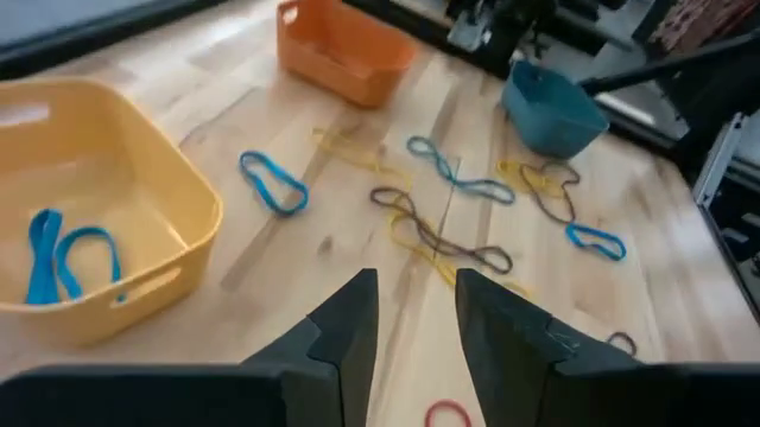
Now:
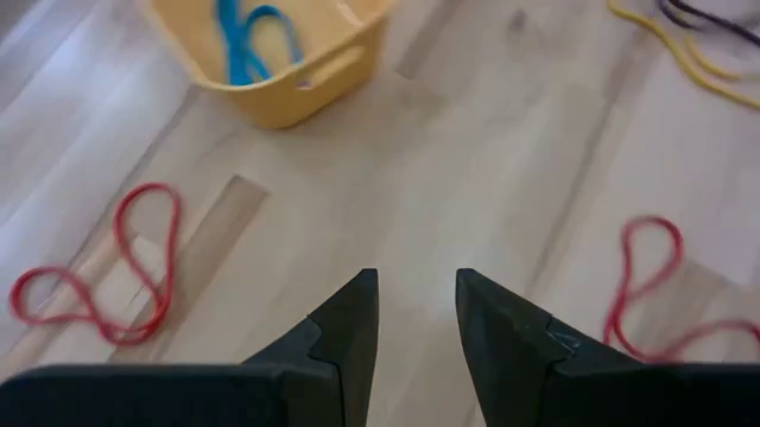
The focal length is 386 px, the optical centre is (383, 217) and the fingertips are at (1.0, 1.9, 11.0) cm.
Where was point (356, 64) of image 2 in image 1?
[178, 281]
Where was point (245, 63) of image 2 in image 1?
[53, 281]
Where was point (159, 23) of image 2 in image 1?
out of view
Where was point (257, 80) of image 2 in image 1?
[63, 298]
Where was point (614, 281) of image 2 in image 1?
out of view
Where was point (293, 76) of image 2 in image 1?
[110, 294]
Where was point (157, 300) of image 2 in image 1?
out of view
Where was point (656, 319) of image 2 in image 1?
out of view
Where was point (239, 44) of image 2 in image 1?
[51, 262]
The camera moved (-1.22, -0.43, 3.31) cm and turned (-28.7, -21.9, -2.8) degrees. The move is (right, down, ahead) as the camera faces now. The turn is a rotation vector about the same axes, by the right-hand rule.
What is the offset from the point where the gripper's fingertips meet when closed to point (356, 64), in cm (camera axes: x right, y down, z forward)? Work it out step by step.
In image 1: (178, 281)
Lens distortion: small, but there's too little parallax to triangulate reliably
Estimated depth ≈ 18.8 cm
Right of the camera = (x - centre x) * depth / focal length = (356 - 383) * 18.8 / 386 = -1.3 cm
Down from the camera = (y - centre y) * depth / focal length = (64 - 217) * 18.8 / 386 = -7.5 cm
Offset = (right, down, depth) - fingertips = (-1.3, -7.5, 18.8) - (1.0, 1.9, 11.0) = (-2.3, -9.4, 7.8) cm
Is that point where the fingertips would close? no
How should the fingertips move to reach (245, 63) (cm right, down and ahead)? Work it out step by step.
In image 1: (53, 281)
Lens distortion: small, but there's too little parallax to triangulate reliably
Estimated depth ≈ 21.3 cm
Right of the camera = (x - centre x) * depth / focal length = (245 - 383) * 21.3 / 386 = -7.6 cm
Down from the camera = (y - centre y) * depth / focal length = (63 - 217) * 21.3 / 386 = -8.5 cm
Offset = (right, down, depth) - fingertips = (-7.6, -8.5, 21.3) - (1.0, 1.9, 11.0) = (-8.6, -10.4, 10.3) cm
Is that point where the fingertips would close? no
